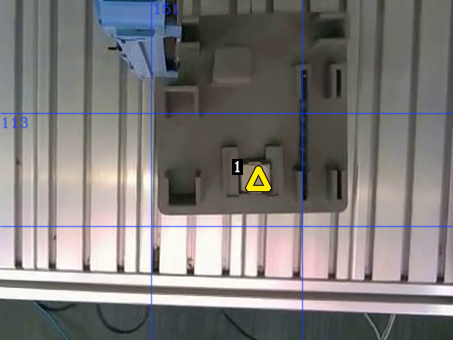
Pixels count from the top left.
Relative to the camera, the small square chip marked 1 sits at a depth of nineteen inches.
